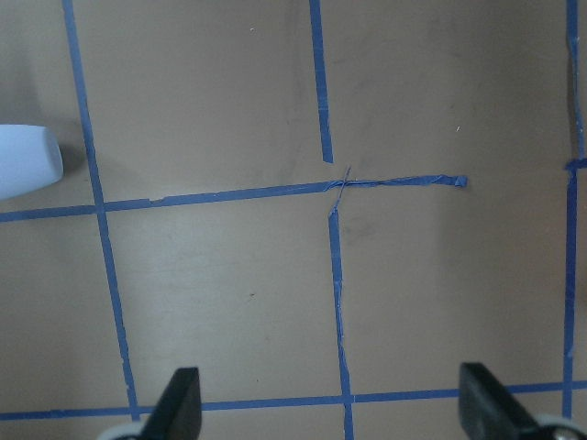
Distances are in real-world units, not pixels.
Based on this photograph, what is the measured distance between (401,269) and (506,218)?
0.12 m

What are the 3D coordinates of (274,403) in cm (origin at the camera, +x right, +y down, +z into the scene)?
(-2.2, 20.3, 47.3)

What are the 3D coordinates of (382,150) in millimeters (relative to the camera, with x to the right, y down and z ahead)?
(86, -70, 419)

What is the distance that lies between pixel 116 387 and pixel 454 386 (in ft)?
1.23

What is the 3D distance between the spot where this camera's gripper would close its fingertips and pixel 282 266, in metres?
0.29

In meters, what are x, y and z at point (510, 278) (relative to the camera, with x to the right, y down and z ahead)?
(0.220, 0.058, 0.433)

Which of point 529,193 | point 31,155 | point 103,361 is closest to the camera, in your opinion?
point 31,155

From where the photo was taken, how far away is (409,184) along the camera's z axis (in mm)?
423

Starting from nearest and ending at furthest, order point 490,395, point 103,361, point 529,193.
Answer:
point 490,395
point 529,193
point 103,361

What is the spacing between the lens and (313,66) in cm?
41.0

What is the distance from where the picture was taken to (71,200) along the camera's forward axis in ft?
1.47

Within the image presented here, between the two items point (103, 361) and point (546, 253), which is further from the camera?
point (103, 361)

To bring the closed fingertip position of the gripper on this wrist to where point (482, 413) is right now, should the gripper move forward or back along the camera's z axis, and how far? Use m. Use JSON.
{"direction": "back", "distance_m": 0.034}

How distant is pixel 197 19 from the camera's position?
40.8cm

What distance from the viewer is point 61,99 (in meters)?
0.43

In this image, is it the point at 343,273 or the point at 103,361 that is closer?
the point at 343,273

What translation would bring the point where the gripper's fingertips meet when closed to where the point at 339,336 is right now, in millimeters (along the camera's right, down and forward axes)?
(36, 66, 295)

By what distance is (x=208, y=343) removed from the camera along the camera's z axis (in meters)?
0.47

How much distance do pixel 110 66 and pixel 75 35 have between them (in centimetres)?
4.5

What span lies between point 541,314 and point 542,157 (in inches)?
6.37

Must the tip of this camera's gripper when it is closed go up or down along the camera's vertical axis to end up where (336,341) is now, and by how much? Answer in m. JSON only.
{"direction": "down", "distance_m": 0.071}

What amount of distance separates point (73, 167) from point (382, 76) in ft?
1.07

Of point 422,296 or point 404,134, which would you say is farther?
point 422,296

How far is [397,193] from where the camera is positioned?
0.43 meters

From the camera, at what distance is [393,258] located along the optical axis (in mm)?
437

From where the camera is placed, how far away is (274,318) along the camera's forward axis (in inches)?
17.96

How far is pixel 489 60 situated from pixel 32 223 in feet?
1.61
